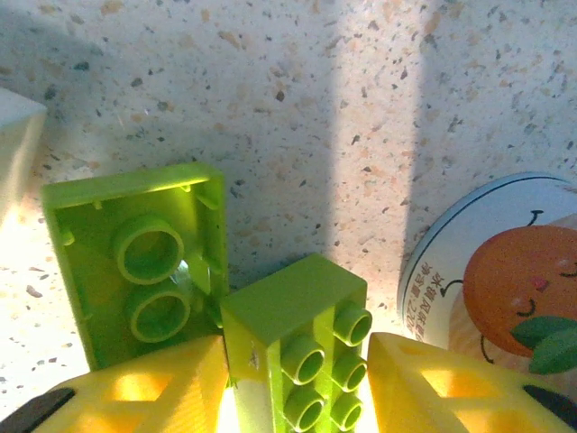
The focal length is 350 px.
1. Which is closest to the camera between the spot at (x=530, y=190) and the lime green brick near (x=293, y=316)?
the lime green brick near (x=293, y=316)
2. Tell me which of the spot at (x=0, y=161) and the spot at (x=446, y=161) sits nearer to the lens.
the spot at (x=0, y=161)
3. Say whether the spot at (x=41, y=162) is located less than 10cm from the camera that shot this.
yes
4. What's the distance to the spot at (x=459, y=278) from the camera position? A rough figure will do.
9cm
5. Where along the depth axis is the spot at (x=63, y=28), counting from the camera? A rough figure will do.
6cm
